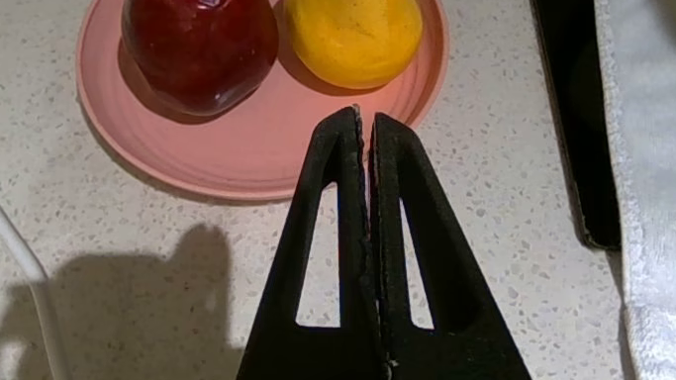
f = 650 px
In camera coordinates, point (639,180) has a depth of 12.2 in.
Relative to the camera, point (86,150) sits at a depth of 12.9 in.
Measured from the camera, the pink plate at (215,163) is 12.7 in away.
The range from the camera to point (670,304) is 11.4 in.
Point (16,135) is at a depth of 13.0 in.
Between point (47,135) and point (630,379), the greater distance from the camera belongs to point (47,135).
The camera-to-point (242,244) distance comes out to 12.1 in.
